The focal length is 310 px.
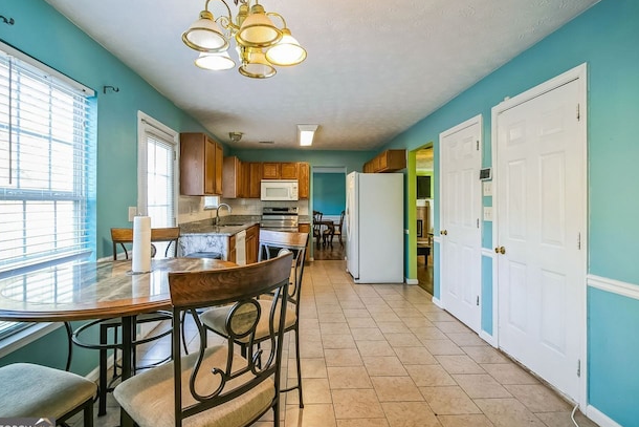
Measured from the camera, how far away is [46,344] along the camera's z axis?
1.76 metres

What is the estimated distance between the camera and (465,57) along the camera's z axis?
242 cm

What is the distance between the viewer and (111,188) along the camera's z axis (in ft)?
7.89

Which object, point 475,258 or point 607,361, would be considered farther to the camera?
point 475,258

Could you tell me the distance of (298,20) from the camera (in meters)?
1.97

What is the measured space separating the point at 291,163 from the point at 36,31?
4.74m

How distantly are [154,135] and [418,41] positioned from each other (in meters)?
2.58

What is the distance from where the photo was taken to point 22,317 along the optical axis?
103cm

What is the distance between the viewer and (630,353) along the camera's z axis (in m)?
1.54

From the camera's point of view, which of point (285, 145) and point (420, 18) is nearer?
point (420, 18)

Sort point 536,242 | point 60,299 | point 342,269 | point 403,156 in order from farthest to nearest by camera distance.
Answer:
point 342,269
point 403,156
point 536,242
point 60,299

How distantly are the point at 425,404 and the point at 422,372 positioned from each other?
368 mm

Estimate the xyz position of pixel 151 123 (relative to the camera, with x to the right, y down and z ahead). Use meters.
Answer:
(-1.62, -0.87, 3.05)

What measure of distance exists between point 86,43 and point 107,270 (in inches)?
61.8

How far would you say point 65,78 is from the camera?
194cm

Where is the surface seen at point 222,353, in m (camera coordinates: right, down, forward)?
(-0.42, 0.61, 1.37)

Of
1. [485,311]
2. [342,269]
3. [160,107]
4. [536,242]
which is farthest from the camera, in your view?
[342,269]

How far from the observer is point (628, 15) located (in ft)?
5.14

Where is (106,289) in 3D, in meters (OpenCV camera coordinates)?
(-0.89, 0.31, 1.32)

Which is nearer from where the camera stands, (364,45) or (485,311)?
(364,45)

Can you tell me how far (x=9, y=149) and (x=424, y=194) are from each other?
8.43 m

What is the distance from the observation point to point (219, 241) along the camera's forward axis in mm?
3489

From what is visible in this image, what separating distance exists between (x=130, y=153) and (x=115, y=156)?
0.22 meters
